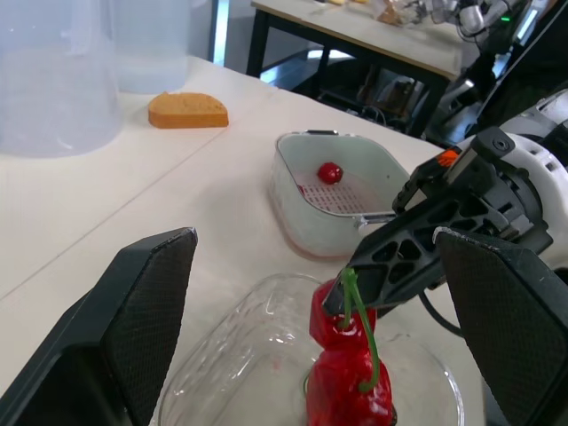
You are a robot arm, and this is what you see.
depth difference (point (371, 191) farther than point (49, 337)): 16 in.
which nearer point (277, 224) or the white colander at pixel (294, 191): The white colander at pixel (294, 191).
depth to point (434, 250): 5 in.
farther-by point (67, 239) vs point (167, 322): 10 in.
